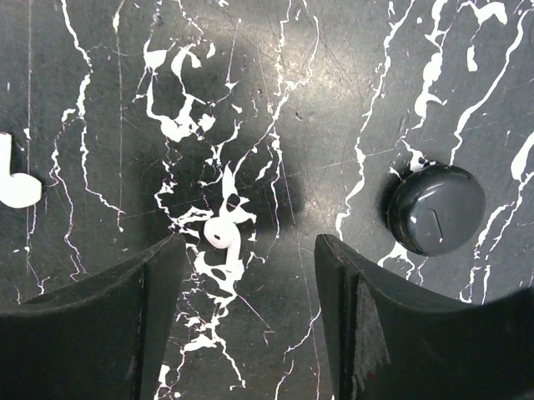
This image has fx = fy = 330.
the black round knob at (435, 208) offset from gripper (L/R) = right by 9.0 centimeters
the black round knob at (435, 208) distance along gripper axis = 1.6 centimeters
